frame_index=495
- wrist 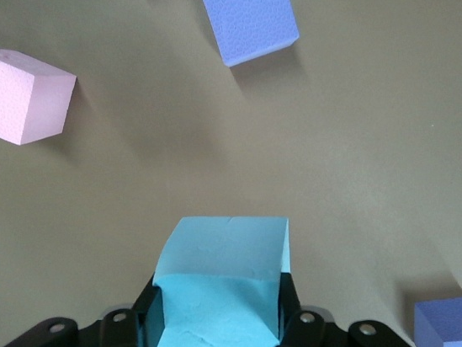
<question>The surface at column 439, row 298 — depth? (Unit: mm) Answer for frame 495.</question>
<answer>360 mm.</answer>
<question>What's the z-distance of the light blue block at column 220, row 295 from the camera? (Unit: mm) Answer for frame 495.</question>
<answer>131 mm.</answer>
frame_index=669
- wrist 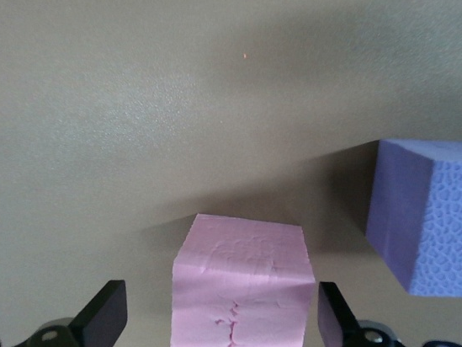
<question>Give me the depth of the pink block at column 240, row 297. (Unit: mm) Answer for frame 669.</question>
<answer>144 mm.</answer>
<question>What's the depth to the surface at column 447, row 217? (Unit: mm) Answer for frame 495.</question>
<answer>333 mm.</answer>
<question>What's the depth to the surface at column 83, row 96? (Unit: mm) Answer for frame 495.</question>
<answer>322 mm.</answer>
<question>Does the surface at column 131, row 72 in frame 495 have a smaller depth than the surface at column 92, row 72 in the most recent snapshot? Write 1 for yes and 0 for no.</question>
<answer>0</answer>
